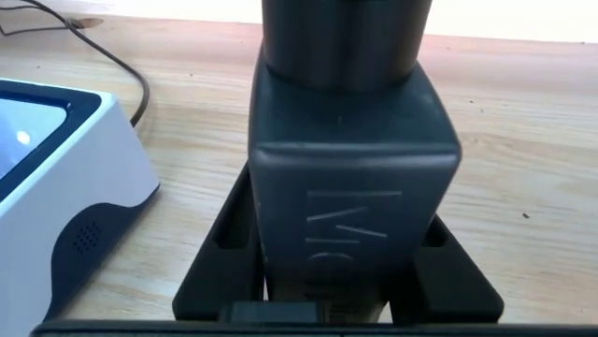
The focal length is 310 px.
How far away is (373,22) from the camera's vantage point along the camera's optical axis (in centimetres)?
5.1

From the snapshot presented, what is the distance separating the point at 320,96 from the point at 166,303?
128 millimetres

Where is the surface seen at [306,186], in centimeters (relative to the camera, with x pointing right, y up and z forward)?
(0.1, -0.3, 5.6)

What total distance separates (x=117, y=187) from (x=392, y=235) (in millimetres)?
140

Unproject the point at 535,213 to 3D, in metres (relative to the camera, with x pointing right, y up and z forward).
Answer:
(0.137, -0.026, 0.176)

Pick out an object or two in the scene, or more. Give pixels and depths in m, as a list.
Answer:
- dark bottle (350, 178): 0.055 m
- scanner (56, 178): 0.120 m

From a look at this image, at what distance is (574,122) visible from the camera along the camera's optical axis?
0.778ft

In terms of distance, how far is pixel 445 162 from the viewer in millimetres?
53

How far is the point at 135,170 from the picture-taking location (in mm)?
163

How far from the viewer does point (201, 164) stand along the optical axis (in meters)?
0.21

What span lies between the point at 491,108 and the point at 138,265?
278 millimetres

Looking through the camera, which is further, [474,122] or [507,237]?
[474,122]

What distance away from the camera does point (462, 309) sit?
6.6cm

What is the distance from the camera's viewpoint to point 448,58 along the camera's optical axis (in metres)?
0.32

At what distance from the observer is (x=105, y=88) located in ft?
0.94

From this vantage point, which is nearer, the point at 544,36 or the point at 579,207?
the point at 579,207

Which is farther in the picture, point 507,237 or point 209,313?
point 507,237

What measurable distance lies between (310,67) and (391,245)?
0.139ft
